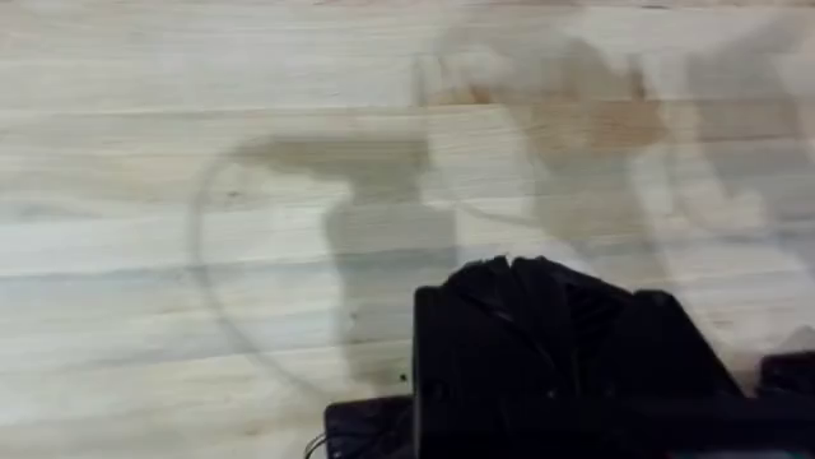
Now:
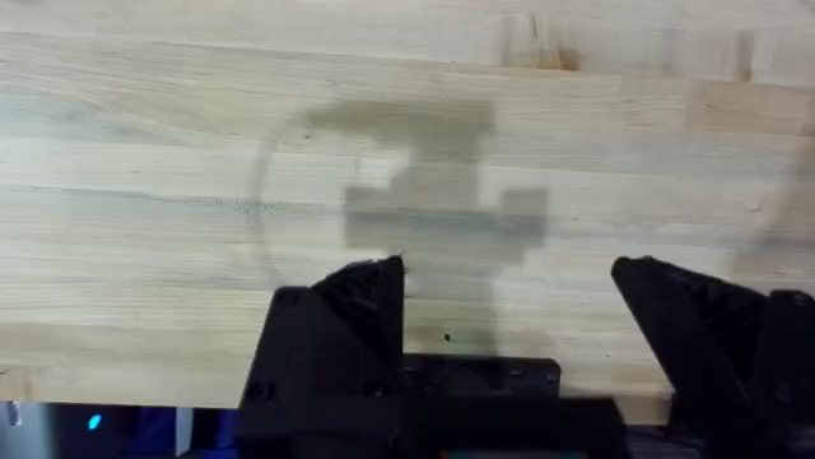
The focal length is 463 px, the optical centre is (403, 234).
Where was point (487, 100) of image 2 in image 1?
[409, 139]
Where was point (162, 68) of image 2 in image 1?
[70, 141]
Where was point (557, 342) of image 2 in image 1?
hidden
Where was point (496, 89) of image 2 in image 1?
[416, 129]
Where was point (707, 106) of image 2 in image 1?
[611, 124]
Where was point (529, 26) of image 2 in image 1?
[439, 66]
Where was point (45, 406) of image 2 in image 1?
out of view
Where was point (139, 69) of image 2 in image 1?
[44, 145]
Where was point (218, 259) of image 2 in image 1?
[151, 332]
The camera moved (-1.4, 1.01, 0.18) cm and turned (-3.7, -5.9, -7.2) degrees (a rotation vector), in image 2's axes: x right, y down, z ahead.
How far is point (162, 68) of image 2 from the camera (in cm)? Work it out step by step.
Match in image 1: (70, 141)
Lens distortion: small
Without the rotation = (70, 141) rotated by (3.7, 5.9, 7.2) degrees = (148, 80)
Parallax in x = 148 − 162 = -14 px
Pixels from centre = 148 − 403 = -255 px
Depth = (focal length × move right − pixels from centre × move ahead) ÷ parallax = (463 × (-1.4) − (-255) × 0.18) ÷ (-14) = (-648.2 − (-45.9)) ÷ (-14) = -602.3 ÷ (-14) = 43.0 cm
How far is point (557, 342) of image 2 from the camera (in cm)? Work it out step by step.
Match in image 1: hidden, so can't triangulate
Depth ≈ 48.2 cm
